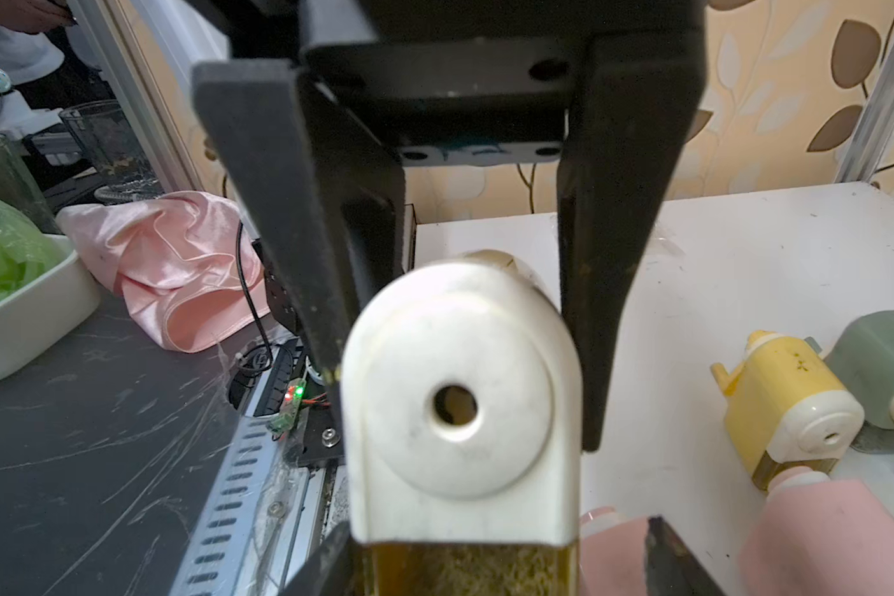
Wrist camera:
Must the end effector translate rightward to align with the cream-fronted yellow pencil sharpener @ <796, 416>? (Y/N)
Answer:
Y
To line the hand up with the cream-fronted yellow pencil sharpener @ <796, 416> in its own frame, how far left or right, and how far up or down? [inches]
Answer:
Right 6.9 inches; down 3.3 inches.
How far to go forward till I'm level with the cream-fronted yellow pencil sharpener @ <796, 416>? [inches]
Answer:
Approximately 5.7 inches.
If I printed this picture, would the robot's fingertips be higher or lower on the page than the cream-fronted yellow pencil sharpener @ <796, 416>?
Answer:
Lower.
